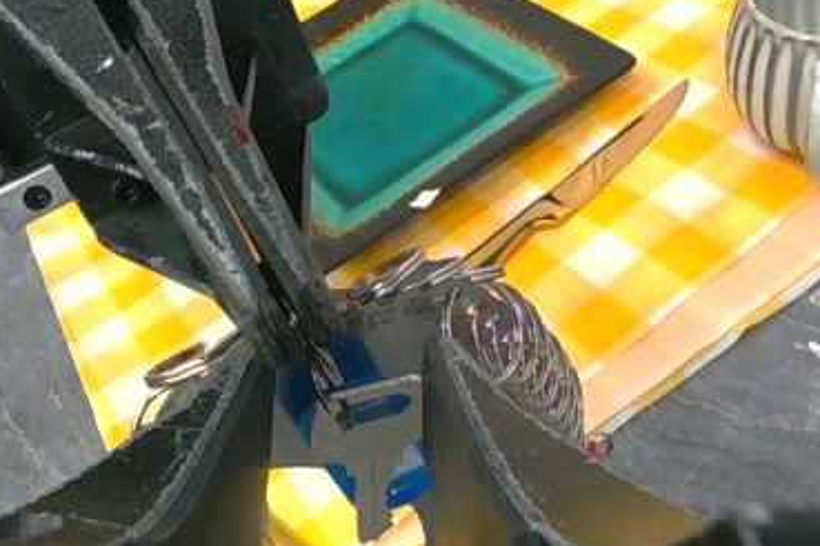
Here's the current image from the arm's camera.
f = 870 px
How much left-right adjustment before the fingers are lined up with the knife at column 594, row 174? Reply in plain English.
11.9 cm to the right to line up with the knife at column 594, row 174.
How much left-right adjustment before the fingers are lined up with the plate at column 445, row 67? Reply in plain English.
5.5 cm to the right to line up with the plate.
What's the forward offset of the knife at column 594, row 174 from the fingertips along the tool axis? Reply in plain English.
Still 22.1 cm.
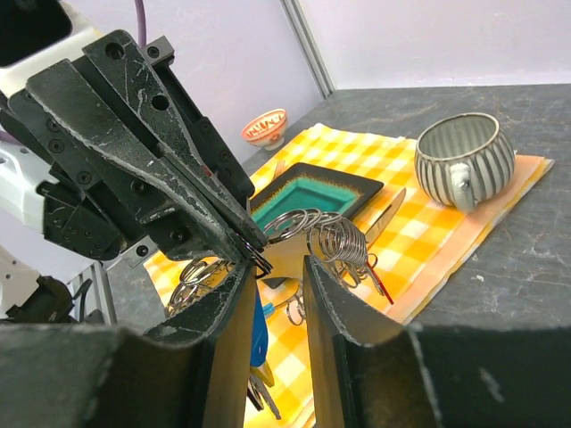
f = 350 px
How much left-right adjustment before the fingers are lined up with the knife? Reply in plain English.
13.6 cm to the right to line up with the knife.
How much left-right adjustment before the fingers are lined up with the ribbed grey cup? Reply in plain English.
18.4 cm to the right to line up with the ribbed grey cup.
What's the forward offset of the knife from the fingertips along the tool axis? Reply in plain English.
Still 20.7 cm.
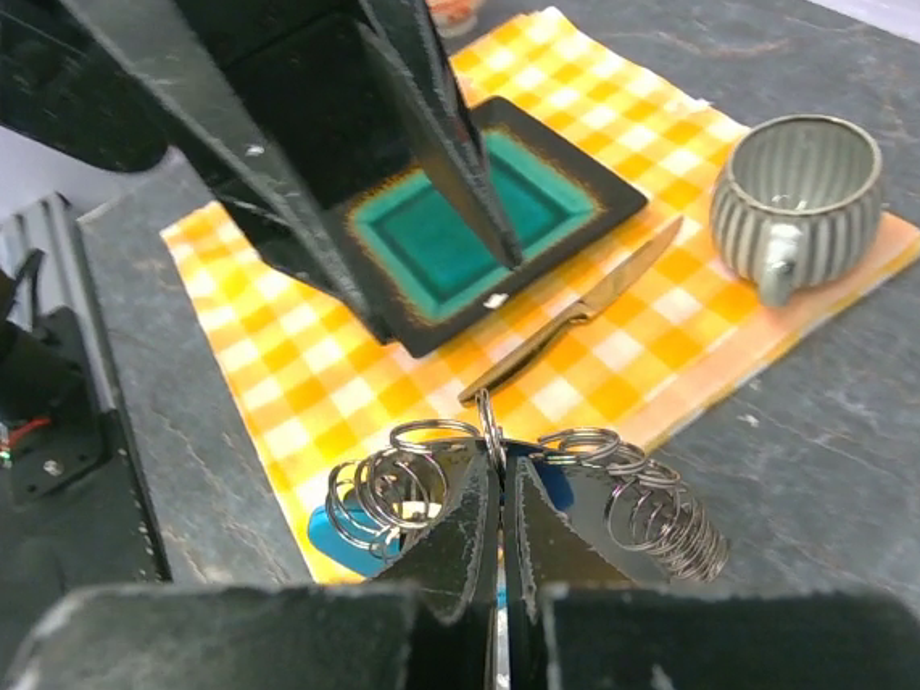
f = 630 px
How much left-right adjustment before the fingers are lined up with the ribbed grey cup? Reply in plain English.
17.3 cm to the right to line up with the ribbed grey cup.
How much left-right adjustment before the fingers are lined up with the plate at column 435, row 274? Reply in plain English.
5.4 cm to the left to line up with the plate.
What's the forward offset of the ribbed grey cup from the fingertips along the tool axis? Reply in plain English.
Still 21.1 cm.
